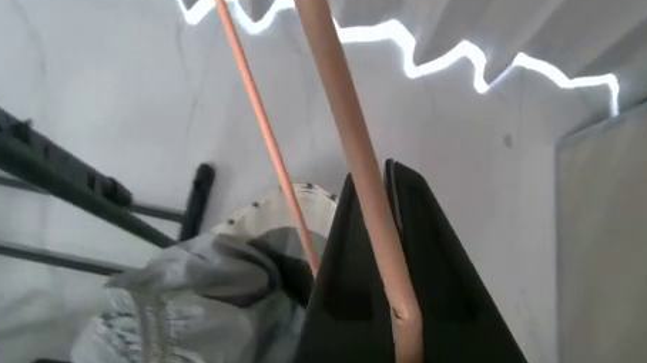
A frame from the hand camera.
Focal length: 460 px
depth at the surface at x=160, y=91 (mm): 1120
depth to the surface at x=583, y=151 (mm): 1098
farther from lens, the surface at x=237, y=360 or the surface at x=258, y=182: surface at x=258, y=182
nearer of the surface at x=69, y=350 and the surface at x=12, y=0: surface at x=69, y=350
